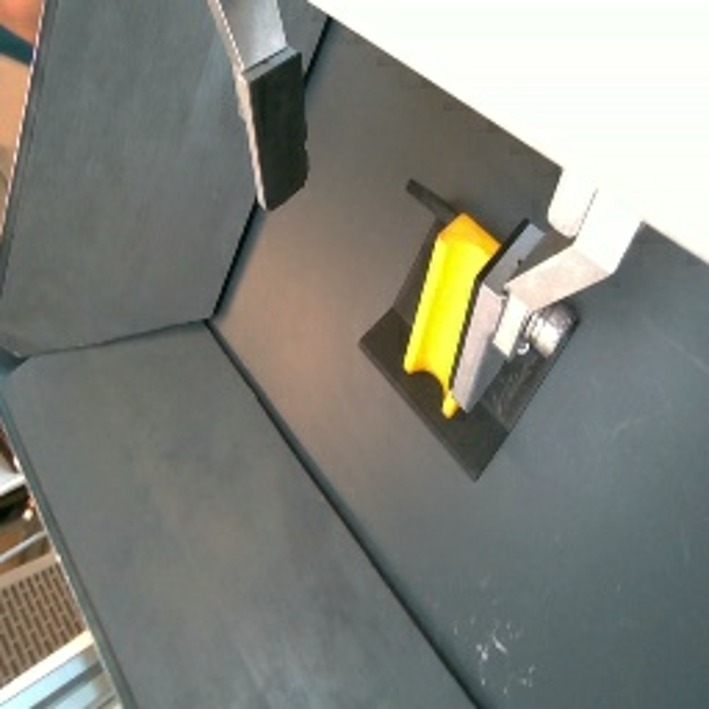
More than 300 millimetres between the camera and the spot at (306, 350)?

Yep.

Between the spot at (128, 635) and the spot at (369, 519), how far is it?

219 millimetres.

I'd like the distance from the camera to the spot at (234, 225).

437 millimetres.

